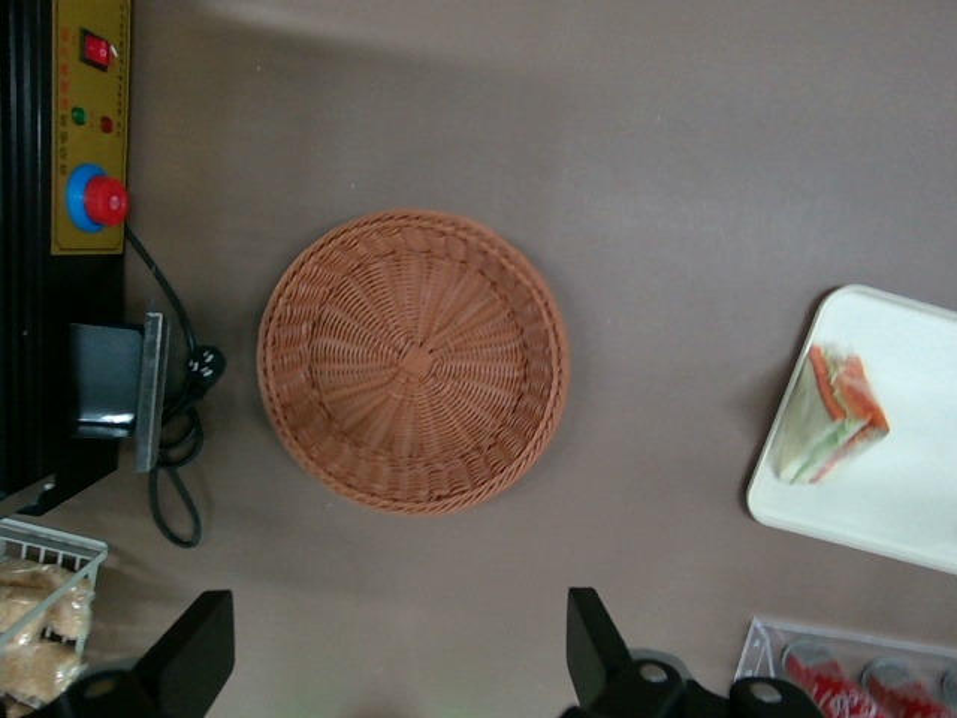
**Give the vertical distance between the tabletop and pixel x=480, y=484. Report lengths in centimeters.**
4.9 centimetres

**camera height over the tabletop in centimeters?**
58.8 centimetres

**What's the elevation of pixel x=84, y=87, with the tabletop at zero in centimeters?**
7.8 centimetres

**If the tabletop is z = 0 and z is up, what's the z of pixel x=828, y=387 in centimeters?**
5.0 centimetres

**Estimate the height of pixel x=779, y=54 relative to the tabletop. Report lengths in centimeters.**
0.0 centimetres

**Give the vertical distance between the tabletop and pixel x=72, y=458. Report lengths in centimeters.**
8.2 centimetres

